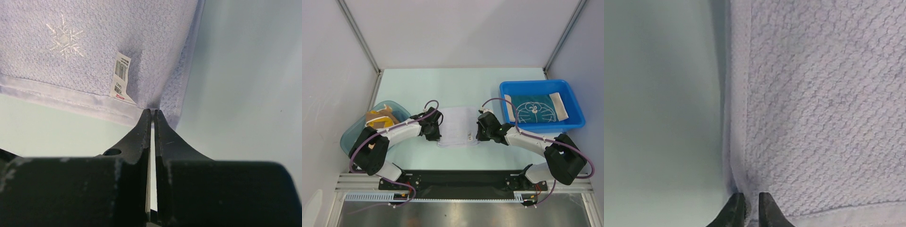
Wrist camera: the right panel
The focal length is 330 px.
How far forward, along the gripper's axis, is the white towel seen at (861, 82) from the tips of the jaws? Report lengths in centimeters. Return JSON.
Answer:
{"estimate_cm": 3.2}
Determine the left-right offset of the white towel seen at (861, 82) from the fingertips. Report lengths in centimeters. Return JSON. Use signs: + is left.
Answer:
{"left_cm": -4.7}
